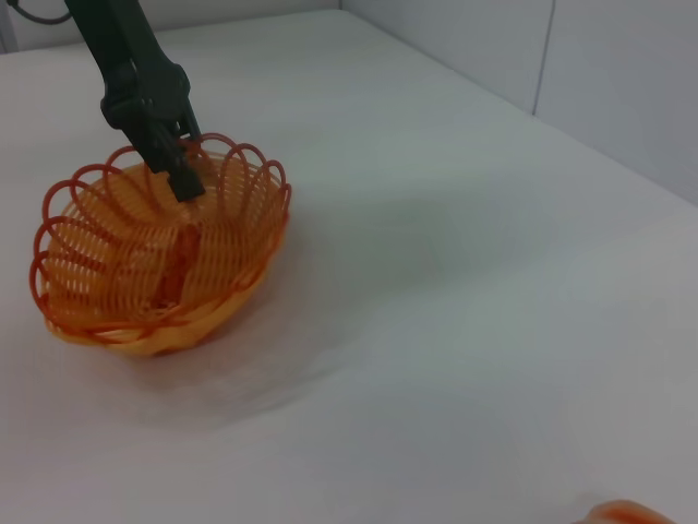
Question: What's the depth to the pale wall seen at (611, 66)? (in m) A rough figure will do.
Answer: 0.50 metres

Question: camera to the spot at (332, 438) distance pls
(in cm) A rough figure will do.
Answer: 30 centimetres

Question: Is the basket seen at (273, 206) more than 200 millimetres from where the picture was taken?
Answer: yep

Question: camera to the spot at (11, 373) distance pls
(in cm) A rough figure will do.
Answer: 33 centimetres

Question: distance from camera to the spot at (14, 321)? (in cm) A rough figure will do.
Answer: 37 centimetres

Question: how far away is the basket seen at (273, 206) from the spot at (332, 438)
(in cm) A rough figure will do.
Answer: 17 centimetres

